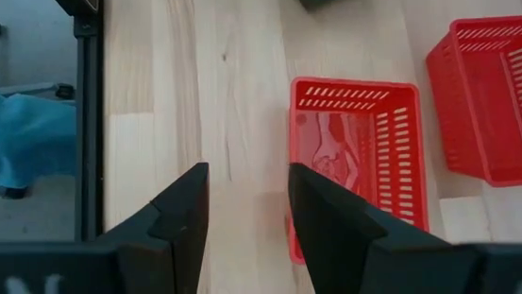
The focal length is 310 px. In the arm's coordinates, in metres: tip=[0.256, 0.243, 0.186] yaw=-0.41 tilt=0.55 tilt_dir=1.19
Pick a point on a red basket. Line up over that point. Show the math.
Red basket: at (353, 158)
Where the gripper would land: (237, 182)
Error right in the picture ≈ 0.118 m
Error up in the picture ≈ 0.024 m
Picture right, in the arm's axes = (cos(yaw), sin(yaw)) = (cos(-0.41), sin(-0.41)) = (0.917, -0.399)
Picture up, in the arm's axes = (-sin(yaw), cos(yaw)) = (0.399, 0.917)
Move = error right × picture right + error up × picture up = 0.118 × (0.917, -0.399) + 0.024 × (0.399, 0.917) = (0.118, -0.025) m
New position = tip + move = (0.256, 0.243) + (0.118, -0.025) = (0.374, 0.218) m
Distance to move = √(0.118² + (-0.025)²) = 0.121 m
Lined up already (within 0.02 m)? 0.121 ≥ 0.02, so no
